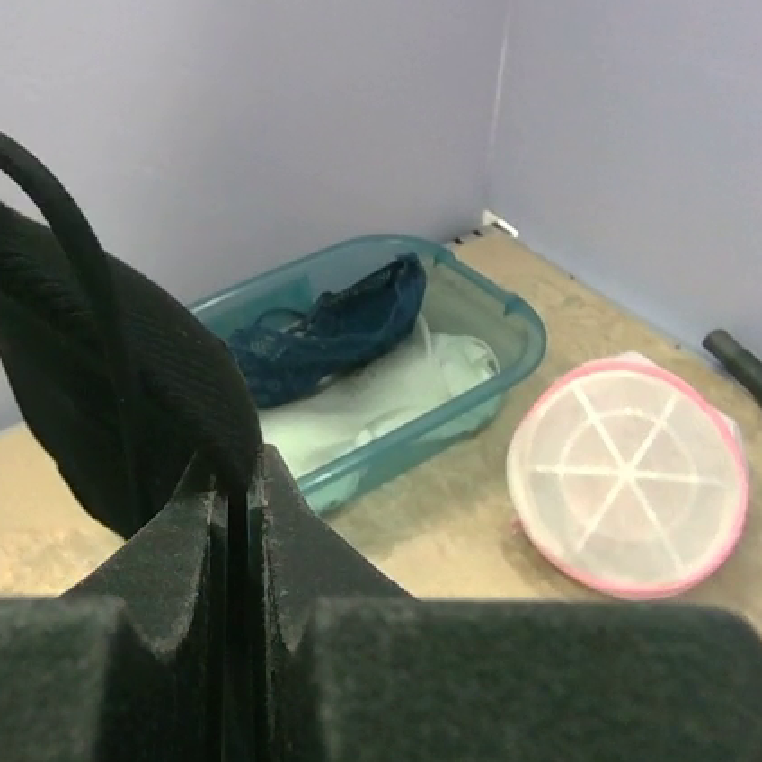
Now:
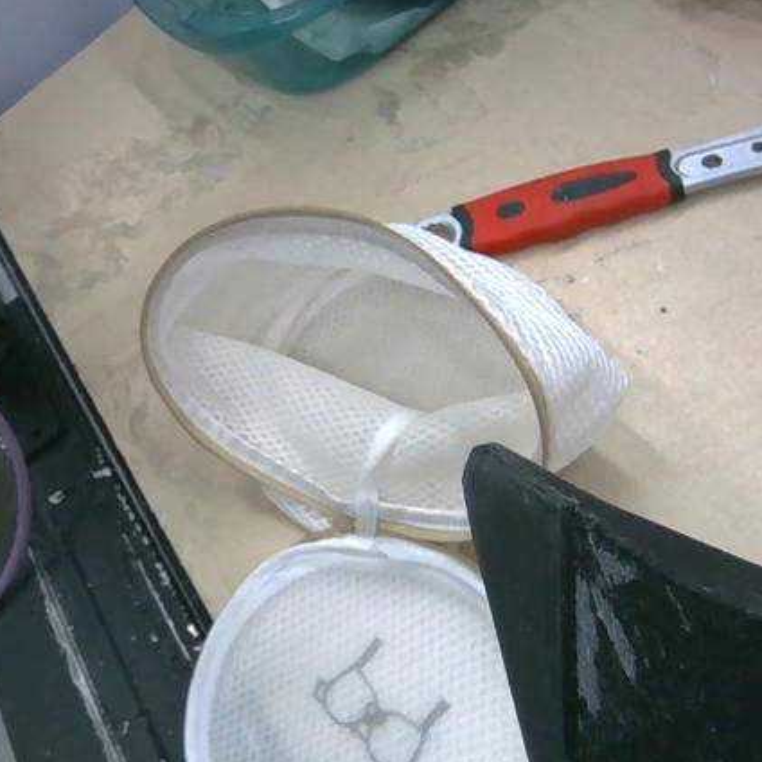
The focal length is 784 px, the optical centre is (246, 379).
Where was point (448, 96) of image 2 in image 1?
hidden
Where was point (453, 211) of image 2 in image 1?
hidden
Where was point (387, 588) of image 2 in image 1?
out of view
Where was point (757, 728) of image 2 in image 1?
on the gripper
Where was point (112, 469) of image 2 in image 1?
out of view
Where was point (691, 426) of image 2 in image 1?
out of view
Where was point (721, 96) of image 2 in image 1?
hidden
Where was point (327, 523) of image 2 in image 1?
out of view
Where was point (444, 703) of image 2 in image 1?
out of view
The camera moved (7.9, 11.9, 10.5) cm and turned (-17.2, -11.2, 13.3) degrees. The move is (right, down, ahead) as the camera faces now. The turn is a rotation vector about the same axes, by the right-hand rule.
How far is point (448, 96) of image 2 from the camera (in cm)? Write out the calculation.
Match in image 1: hidden, so can't triangulate
Depth ≈ 47.8 cm
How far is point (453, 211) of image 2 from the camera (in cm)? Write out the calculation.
Match in image 1: hidden, so can't triangulate
Depth ≈ 42.2 cm
